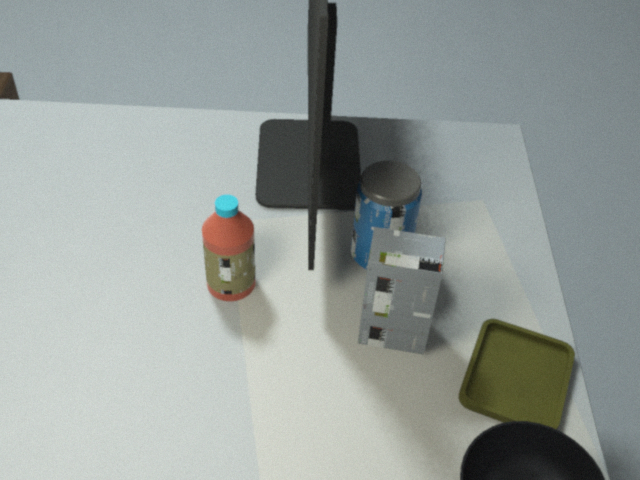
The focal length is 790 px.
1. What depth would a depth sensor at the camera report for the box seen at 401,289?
96.0 centimetres
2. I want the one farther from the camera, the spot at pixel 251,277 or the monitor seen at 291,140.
The monitor seen at 291,140
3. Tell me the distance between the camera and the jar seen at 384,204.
104.3 centimetres
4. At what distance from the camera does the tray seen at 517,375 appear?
102.4 centimetres
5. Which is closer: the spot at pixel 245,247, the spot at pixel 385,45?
The spot at pixel 245,247
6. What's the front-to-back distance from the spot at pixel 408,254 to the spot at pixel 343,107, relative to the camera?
165.7 centimetres
